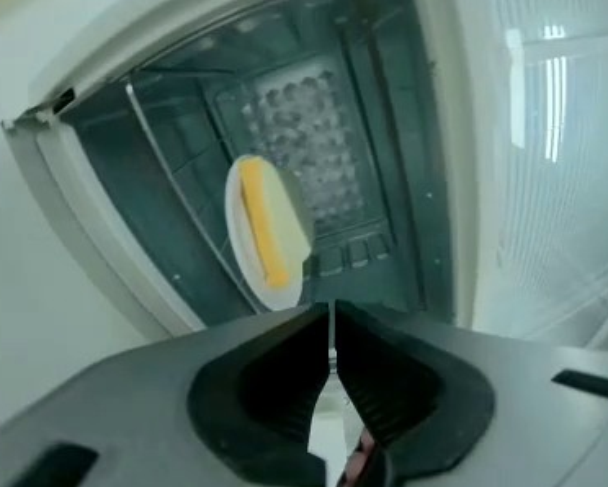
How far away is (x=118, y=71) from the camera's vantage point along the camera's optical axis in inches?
3.70

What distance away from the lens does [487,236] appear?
0.14m

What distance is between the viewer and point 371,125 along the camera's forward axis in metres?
0.31

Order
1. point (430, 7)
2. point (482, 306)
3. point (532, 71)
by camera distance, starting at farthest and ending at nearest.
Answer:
point (532, 71) > point (482, 306) > point (430, 7)

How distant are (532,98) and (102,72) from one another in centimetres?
59.3

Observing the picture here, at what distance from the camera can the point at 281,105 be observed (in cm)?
30.7

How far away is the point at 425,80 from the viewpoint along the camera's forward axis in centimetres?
10.1

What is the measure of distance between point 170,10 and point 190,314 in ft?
0.72

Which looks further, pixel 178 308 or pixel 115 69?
pixel 178 308

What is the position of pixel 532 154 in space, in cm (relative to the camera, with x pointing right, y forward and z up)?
(47.1, 36.7, 15.7)

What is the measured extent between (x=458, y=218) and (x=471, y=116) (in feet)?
0.22

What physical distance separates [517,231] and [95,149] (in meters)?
0.76

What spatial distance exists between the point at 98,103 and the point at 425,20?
0.19m

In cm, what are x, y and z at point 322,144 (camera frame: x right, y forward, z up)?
(2.7, 34.5, 14.6)

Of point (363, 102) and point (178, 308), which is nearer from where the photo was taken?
point (178, 308)

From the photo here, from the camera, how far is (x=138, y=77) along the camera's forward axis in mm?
114

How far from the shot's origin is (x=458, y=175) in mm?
121

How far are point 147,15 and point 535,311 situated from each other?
1.21 metres

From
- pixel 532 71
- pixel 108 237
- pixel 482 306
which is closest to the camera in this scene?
pixel 108 237

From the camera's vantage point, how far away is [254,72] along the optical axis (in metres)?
0.27

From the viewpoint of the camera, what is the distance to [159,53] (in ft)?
0.32

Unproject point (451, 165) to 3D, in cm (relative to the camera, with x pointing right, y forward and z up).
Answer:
(8.3, 11.9, 4.0)

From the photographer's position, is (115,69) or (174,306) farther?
(174,306)
